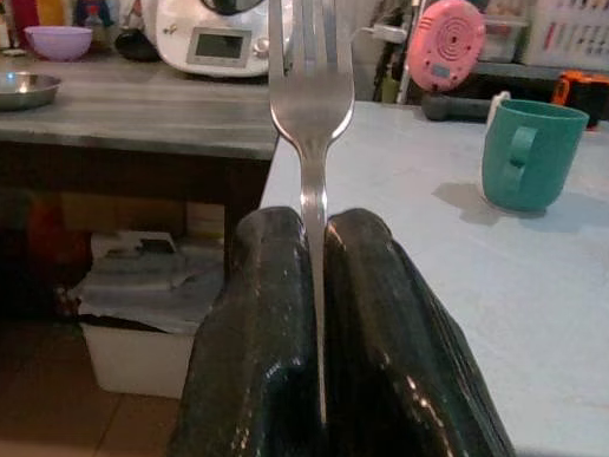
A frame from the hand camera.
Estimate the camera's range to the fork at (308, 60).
129 millimeters

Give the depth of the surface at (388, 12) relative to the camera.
988 millimeters

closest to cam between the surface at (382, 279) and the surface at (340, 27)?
the surface at (382, 279)

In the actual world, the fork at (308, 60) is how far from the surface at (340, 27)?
13 millimeters

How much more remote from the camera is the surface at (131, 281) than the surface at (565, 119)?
655 millimeters

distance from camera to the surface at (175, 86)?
868 millimeters

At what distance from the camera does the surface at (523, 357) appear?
278 millimeters

